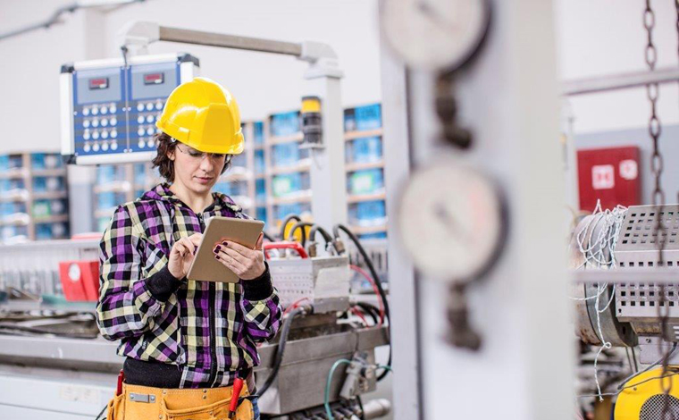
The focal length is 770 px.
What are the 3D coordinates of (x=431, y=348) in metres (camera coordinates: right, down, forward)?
(0.09, 0.14, 0.78)

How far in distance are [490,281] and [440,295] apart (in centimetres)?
7

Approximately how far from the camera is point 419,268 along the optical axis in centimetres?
74

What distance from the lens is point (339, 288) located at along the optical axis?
2982 mm

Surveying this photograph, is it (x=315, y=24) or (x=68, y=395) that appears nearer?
(x=68, y=395)

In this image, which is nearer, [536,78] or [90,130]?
[536,78]

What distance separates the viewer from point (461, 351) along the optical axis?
0.75 meters

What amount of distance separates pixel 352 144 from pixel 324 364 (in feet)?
18.4

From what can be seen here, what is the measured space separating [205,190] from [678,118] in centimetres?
628

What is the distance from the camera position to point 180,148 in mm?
1842

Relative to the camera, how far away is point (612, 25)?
749 centimetres

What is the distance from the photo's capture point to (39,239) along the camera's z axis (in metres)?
10.4

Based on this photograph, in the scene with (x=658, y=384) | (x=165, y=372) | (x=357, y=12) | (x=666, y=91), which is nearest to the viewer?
(x=165, y=372)

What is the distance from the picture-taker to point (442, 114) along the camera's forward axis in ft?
2.42

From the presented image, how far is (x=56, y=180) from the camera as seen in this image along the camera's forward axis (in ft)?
34.4

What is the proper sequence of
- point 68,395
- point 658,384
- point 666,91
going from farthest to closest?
point 666,91 → point 68,395 → point 658,384

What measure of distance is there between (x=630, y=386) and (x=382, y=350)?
1.92m

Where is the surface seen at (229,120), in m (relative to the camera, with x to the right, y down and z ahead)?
(-0.28, -0.23, 1.95)

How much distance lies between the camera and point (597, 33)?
7.56 m

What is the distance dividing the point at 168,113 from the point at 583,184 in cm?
604

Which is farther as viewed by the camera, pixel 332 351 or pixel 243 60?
pixel 243 60

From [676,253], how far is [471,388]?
1536mm

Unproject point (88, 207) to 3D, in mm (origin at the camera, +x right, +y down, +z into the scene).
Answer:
(-3539, -32, 10805)
